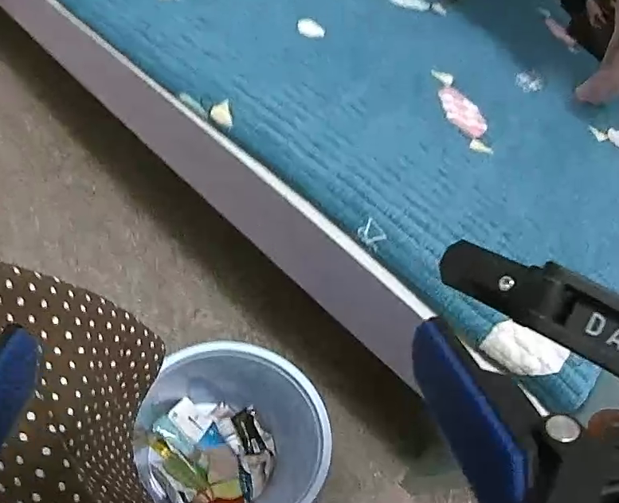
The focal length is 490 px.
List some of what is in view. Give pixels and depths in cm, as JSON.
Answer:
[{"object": "teal bed", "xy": [338, 74], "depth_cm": 63.8}, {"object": "pale blue bin", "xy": [303, 404], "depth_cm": 59.7}]

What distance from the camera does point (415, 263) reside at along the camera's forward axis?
1.679 ft

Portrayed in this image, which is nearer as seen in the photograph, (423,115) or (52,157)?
(423,115)

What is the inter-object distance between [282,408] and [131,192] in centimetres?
55.8

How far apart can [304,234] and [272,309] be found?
372 mm

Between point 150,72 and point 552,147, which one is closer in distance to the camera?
point 150,72

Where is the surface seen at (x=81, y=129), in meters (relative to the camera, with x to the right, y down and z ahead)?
(-0.508, -0.271, 0.990)

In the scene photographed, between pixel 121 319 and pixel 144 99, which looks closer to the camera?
pixel 121 319

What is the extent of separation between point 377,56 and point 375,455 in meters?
0.667

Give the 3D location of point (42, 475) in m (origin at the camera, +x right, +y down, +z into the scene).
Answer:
(-0.098, 0.092, 0.156)

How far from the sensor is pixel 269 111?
22.35 inches

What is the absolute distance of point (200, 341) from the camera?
2.771ft

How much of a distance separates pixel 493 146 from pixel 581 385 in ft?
1.108

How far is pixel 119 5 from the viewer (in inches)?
24.26

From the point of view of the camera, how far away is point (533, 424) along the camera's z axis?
81 millimetres

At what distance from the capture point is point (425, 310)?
51.7 centimetres

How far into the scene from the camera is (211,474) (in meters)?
0.666

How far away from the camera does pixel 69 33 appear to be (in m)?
0.650
